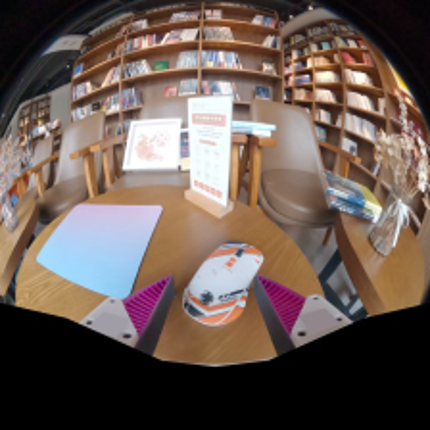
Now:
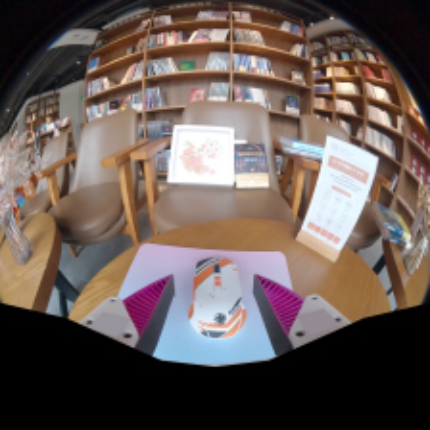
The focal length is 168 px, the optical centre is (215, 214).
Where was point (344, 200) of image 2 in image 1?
[211, 150]
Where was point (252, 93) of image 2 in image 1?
[219, 86]
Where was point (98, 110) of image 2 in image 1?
[82, 112]
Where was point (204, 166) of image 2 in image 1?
[154, 153]
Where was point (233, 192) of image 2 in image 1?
[178, 174]
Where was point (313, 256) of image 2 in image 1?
[195, 211]
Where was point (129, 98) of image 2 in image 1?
[108, 100]
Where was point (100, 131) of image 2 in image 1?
[77, 131]
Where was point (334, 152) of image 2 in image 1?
[195, 109]
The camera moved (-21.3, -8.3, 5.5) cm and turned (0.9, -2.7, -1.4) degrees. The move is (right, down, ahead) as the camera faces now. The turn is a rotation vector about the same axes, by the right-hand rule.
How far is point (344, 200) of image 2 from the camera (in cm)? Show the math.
In image 1: (211, 150)
Lens distortion: too large to triangulate
Estimated depth ≈ 22.5 cm
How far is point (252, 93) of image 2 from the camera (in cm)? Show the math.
In image 1: (219, 86)
Lens distortion: too large to triangulate
Estimated depth ≈ 125.7 cm
